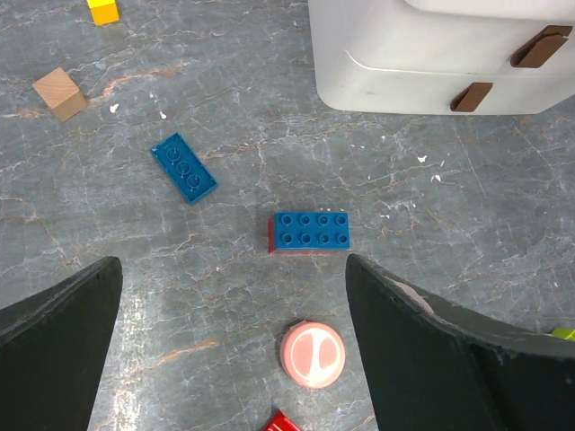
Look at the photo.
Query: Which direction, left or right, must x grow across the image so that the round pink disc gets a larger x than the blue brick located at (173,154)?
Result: right
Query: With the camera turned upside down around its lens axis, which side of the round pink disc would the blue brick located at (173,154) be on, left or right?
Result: right
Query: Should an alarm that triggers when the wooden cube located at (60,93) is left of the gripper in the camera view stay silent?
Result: no
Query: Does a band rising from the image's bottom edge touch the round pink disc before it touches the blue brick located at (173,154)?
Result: yes
